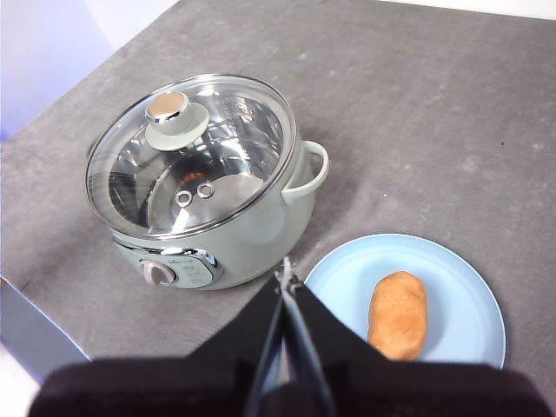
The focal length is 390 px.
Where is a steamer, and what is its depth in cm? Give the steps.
Location: (261, 234)
Endpoints: (122, 249), (293, 114)
Size in the image = √((293 - 122)² + (249 - 114)²) = 218 px
Actual size ≈ 22.9 cm
Distance from the camera = focal length × actual size / size in the image = 390 × 22.9 / 218 = 41.0 cm
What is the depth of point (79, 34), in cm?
134.2
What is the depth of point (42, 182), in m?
0.663
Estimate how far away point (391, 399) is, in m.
0.053
